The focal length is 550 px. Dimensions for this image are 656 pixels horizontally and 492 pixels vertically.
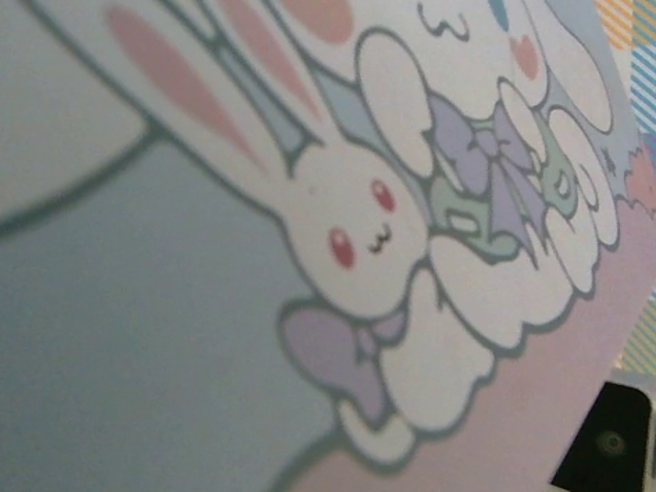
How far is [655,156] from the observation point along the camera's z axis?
556mm

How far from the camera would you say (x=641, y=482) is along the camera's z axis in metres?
0.168

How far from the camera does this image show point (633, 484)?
16.9cm

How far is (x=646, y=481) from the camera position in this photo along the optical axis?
0.167m

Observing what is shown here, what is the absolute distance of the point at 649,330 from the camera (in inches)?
22.34

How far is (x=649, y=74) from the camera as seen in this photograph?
1.815 feet

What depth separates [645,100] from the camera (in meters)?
0.557

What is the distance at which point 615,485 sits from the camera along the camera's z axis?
0.173 metres
